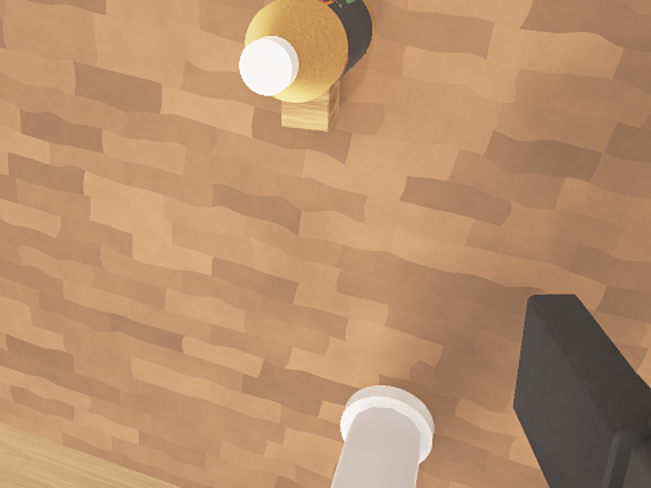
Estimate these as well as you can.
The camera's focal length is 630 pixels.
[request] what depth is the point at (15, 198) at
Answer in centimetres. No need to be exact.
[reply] Somewhere near 63 centimetres.
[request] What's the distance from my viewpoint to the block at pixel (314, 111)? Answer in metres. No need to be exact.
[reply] Roughly 0.48 metres from the viewpoint.
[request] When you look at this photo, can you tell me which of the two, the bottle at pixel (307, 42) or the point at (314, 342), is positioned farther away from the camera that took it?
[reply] The point at (314, 342) is the farther one.
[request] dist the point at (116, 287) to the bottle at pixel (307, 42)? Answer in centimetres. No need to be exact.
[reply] It comes to 40 centimetres.
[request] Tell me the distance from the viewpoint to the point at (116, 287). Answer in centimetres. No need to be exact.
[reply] 65 centimetres, roughly.
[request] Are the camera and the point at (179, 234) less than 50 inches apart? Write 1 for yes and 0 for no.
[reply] 1
